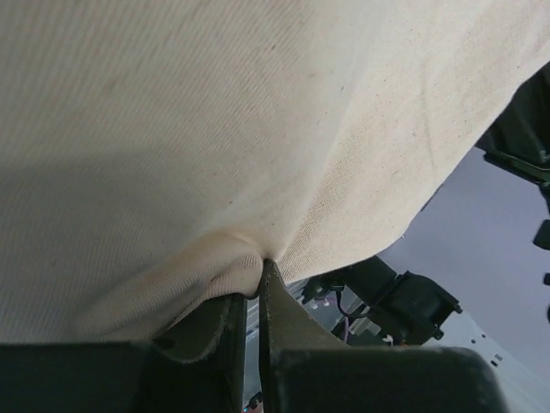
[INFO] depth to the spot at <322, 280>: 48.7 cm.
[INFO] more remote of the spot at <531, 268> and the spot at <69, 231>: The spot at <531, 268>.
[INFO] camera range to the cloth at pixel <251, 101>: 10.8 cm.
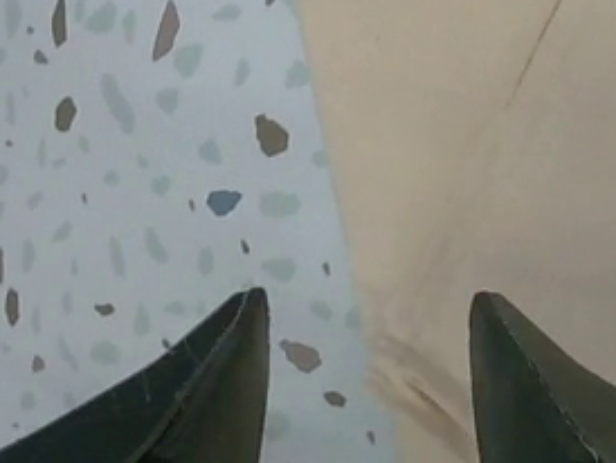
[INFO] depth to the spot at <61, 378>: 45.9 cm.
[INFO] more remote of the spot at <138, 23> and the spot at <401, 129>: The spot at <138, 23>.
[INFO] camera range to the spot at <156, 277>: 40.8 cm.
